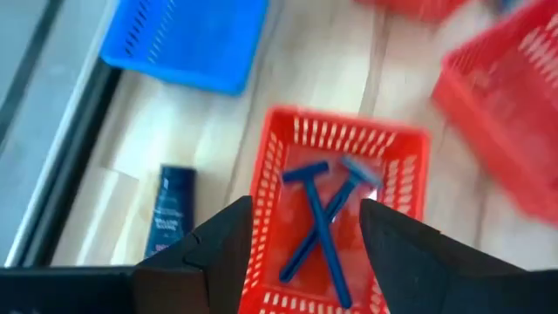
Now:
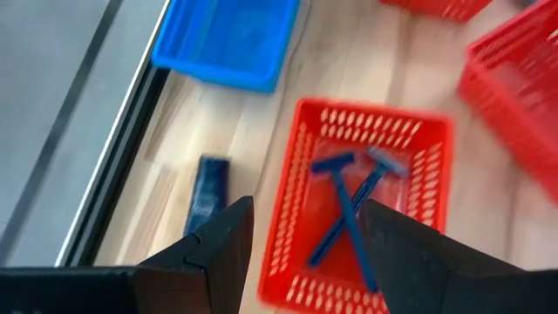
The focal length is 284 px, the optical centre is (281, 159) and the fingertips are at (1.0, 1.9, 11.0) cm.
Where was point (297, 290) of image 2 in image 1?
[269, 308]
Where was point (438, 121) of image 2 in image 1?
[414, 134]
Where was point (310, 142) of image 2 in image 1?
[282, 151]
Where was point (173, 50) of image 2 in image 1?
[127, 49]
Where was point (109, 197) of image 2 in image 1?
[61, 204]
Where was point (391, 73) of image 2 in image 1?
[365, 77]
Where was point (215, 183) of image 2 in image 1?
[179, 196]
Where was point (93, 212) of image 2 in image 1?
[44, 218]
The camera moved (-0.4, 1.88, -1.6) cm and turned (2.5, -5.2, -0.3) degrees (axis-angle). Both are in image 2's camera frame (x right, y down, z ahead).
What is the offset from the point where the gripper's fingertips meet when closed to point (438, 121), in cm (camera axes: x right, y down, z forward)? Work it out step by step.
In image 1: (414, 134)
Lens distortion: small
Without the rotation = (414, 134) rotated by (-2.5, 5.2, 0.3) degrees = (447, 146)
Shift in y = 146 - 121 = 25 px
Pixels from centre = 146 - 159 = -13 px
Depth = (focal length * move down - pixels from centre * move ahead) / shift = (284 * 1.88 - (-13) * (-1.6)) / 25 = (533.92 - 20.8) / 25 = 513.12 / 25 = 20.5 cm
Right of the camera ~ 11.5 cm
Down from the camera ~ -2.8 cm
Offset = (right, down, depth) - fingertips = (11.5, -2.8, 20.5) - (1.0, 1.9, 11.0) = (10.5, -4.7, 9.5) cm
Between the fingers? no
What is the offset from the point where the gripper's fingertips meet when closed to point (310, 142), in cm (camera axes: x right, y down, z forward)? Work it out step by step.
In image 1: (282, 151)
Lens distortion: small
Without the rotation = (282, 151) rotated by (-2.5, 5.2, 0.3) degrees = (308, 163)
Shift in y = 163 - 142 = 21 px
Pixels from centre = 163 - 159 = 4 px
Depth = (focal length * move down - pixels from centre * move ahead) / shift = (284 * 1.88 - 4 * (-1.6)) / 21 = (533.92 - (-6.4)) / 21 = 540.32 / 21 = 25.7 cm
Right of the camera = (x - centre x) * depth / focal length = (310 - 281) * 25.7 / 284 = 2.6 cm
Down from the camera = (y - centre y) * depth / focal length = (142 - 159) * 25.7 / 284 = -1.5 cm
Offset = (right, down, depth) - fingertips = (2.6, -1.5, 25.7) - (1.0, 1.9, 11.0) = (1.6, -3.4, 14.7) cm
Between the fingers? no
